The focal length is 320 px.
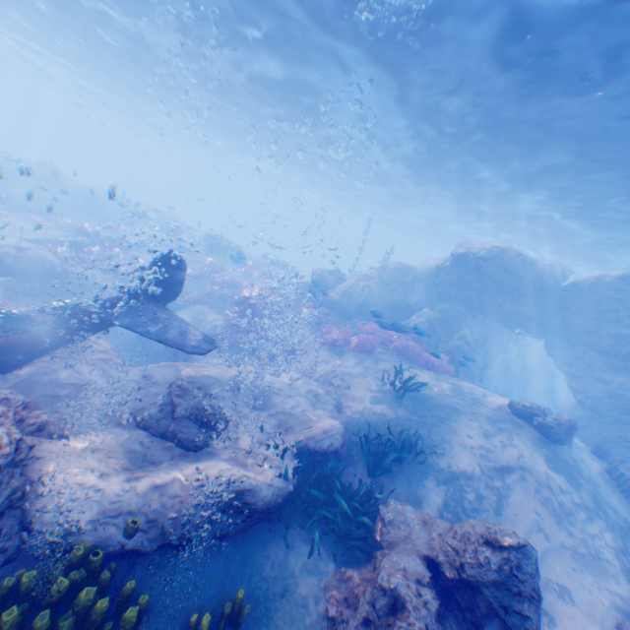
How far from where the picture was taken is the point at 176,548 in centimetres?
491

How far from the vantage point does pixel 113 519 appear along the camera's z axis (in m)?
4.45

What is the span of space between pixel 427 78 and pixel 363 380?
39.4ft

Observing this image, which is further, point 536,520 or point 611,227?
point 611,227

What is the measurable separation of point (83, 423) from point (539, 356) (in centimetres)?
3201

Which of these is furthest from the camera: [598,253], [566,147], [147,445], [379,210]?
[379,210]

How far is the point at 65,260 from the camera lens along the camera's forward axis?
1565 centimetres

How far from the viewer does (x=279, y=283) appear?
21906 mm

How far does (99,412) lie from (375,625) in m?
6.01

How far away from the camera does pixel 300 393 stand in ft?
32.6

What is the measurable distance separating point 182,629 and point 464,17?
1489 cm

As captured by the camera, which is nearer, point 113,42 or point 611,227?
point 611,227

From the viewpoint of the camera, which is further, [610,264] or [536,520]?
[610,264]

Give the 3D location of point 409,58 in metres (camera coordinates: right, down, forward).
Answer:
(3.48, -9.48, 11.65)

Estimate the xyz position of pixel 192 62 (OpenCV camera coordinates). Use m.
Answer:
(-7.51, -15.47, 19.30)

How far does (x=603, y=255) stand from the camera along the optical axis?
2448cm

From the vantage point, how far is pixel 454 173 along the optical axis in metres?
20.3

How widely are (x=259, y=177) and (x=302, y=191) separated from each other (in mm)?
9227

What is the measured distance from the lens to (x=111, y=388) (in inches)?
274

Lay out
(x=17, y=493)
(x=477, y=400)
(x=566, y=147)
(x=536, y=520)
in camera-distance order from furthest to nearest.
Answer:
1. (x=566, y=147)
2. (x=477, y=400)
3. (x=536, y=520)
4. (x=17, y=493)

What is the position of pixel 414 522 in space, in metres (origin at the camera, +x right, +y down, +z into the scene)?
(1.85, 3.84, 5.84)

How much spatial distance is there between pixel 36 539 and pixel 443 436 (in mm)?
9144

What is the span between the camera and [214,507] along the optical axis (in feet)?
16.3
